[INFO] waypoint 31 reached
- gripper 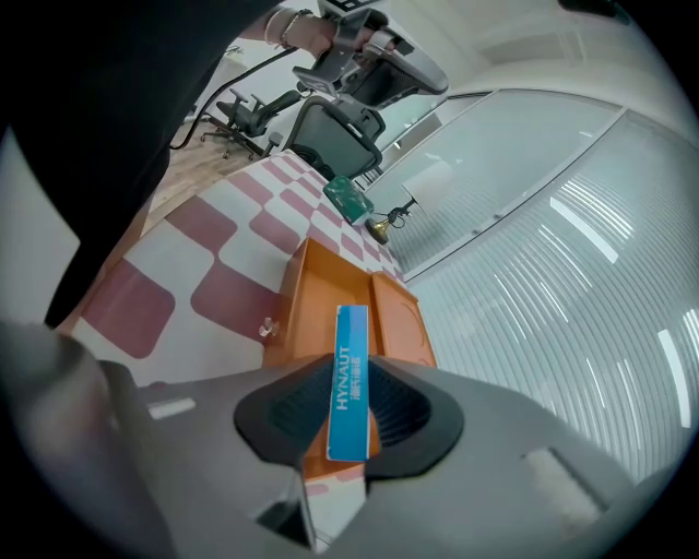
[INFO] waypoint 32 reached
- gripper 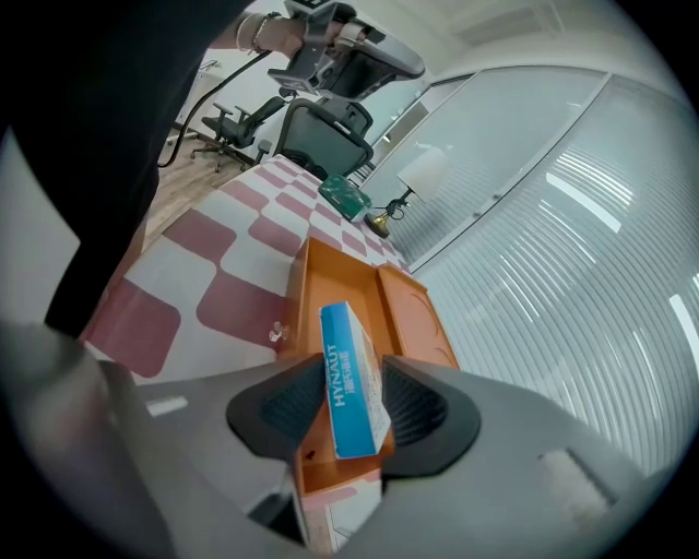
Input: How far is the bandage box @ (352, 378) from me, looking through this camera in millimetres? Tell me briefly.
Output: About 96mm.
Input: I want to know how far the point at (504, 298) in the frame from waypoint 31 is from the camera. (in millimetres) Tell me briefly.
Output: Approximately 354mm.
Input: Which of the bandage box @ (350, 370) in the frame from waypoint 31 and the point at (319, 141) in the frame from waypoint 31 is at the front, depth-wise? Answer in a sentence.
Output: It's the bandage box @ (350, 370) in the frame from waypoint 31.
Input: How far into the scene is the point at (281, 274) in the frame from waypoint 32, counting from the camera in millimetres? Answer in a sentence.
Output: The depth is 221mm.
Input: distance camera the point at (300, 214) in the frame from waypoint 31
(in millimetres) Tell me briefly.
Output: Roughly 345mm.
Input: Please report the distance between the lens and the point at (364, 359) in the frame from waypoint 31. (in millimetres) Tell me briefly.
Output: Roughly 102mm from the viewpoint.
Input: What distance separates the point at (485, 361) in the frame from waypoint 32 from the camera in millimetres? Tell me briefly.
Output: 322mm from the camera.
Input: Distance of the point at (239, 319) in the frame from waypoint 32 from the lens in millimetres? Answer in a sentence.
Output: I'd estimate 149mm.
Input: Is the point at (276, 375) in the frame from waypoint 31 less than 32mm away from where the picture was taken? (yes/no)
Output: No
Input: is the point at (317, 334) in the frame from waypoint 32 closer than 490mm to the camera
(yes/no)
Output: Yes
